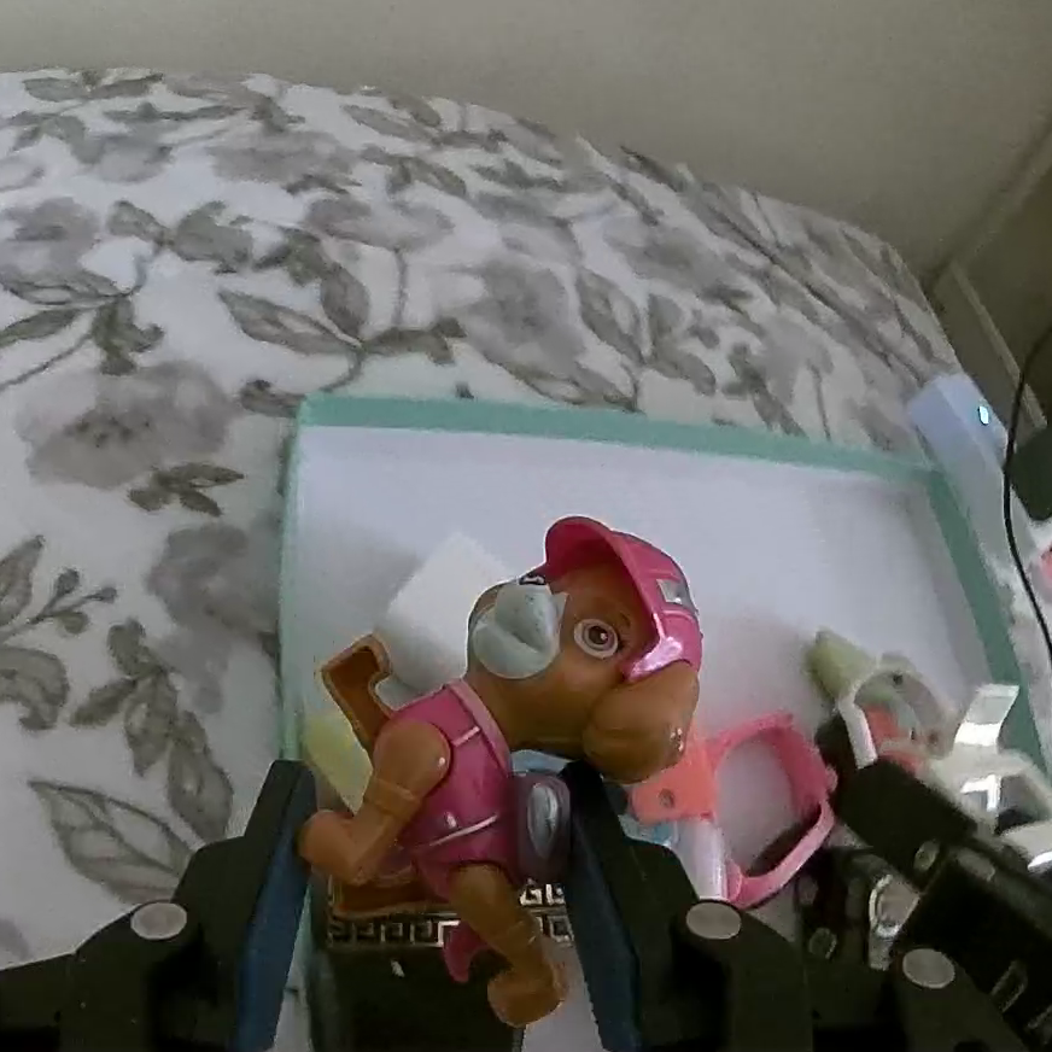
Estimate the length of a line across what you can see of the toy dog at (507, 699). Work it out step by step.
True size ≈ 6.0 cm
Endpoints: (420, 878), (595, 522)
Size in pixels = √((595 − 420)² + (878 − 522)²) = 397 px
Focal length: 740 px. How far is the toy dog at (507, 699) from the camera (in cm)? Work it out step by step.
Depth = focal length × true size / size in pixels = 740 × 6.0 / 397 = 11.2 cm
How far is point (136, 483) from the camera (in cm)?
23.2
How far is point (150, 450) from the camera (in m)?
0.238
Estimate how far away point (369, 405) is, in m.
0.229
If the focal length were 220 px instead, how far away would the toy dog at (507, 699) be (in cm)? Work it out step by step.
Depth = focal length × true size / size in pixels = 220 × 6.0 / 397 = 3.3 cm
